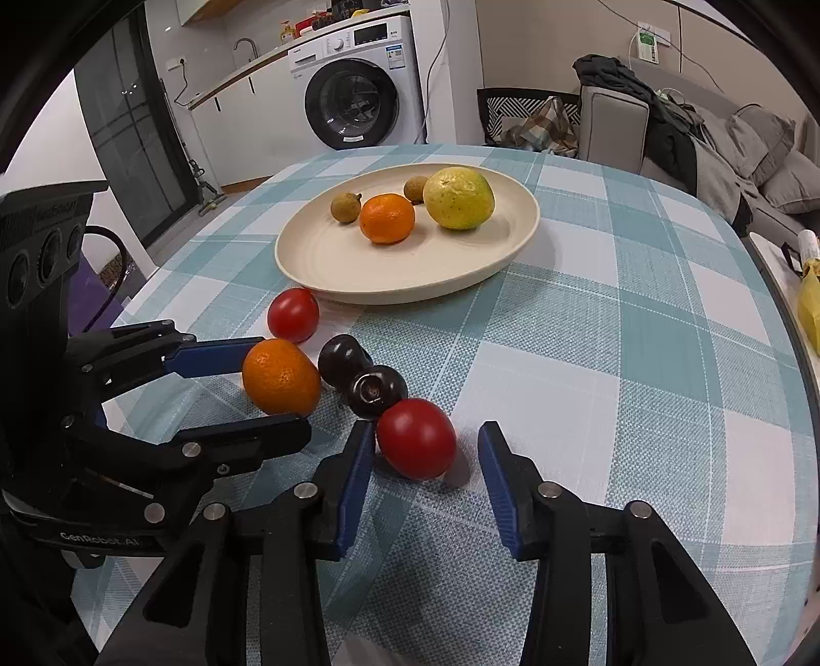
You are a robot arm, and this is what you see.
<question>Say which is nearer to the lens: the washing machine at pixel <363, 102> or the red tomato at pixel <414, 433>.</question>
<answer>red tomato</answer>
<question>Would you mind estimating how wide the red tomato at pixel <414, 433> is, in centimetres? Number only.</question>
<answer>2.7</answer>
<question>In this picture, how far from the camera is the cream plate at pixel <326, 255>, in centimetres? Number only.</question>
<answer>22.7</answer>
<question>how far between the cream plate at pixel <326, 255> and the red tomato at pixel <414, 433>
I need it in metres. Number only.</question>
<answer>0.174</answer>
